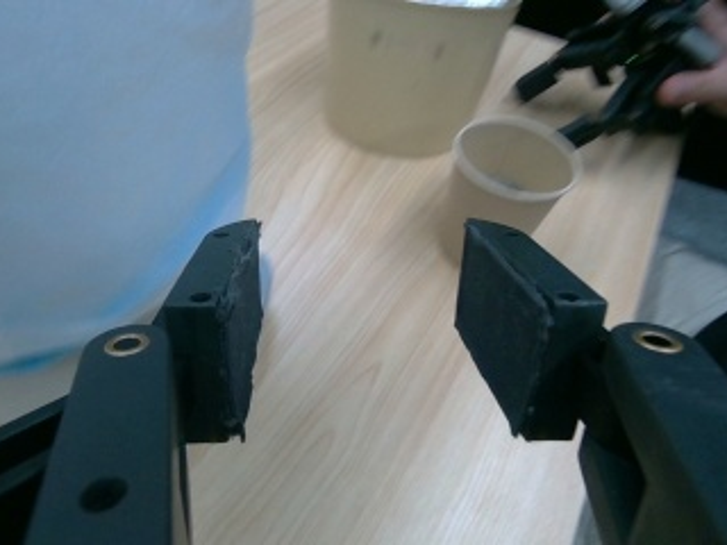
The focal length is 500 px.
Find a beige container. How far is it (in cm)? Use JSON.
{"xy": [412, 73], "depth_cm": 35.0}
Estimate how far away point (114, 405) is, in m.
0.064
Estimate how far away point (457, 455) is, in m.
0.263
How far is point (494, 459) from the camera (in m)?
0.263
